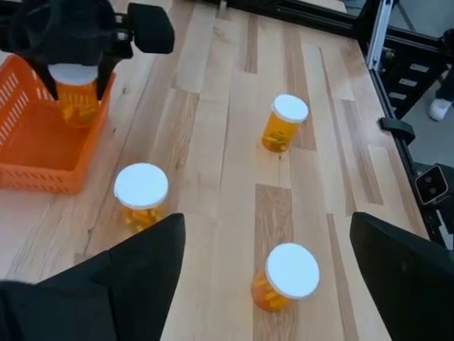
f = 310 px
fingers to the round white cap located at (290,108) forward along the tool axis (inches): 11
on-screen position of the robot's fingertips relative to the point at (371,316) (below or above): above
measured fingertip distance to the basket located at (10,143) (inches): 14
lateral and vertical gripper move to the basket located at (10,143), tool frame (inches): 10 left, 1 down
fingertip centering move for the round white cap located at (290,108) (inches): 2 right, 0 up
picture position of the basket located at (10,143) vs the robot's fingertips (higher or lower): higher
